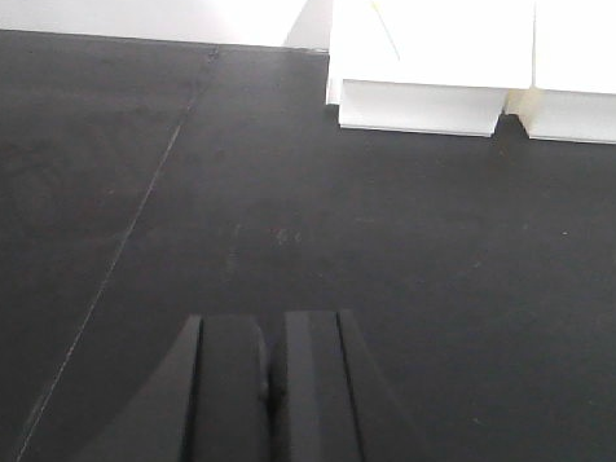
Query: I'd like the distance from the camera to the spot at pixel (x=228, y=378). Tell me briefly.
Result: The spot at pixel (x=228, y=378) has a depth from the camera of 3.8 in.
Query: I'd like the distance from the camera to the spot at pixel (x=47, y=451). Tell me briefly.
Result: The spot at pixel (x=47, y=451) has a depth from the camera of 10.7 in.
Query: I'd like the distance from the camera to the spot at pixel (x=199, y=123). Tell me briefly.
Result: The spot at pixel (x=199, y=123) has a depth from the camera of 21.2 in.
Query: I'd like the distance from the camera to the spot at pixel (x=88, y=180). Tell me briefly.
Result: The spot at pixel (x=88, y=180) has a depth from the camera of 17.8 in.
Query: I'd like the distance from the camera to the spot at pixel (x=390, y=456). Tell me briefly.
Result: The spot at pixel (x=390, y=456) has a depth from the camera of 3.1 in.
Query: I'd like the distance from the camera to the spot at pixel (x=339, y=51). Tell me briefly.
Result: The spot at pixel (x=339, y=51) has a depth from the camera of 19.7 in.
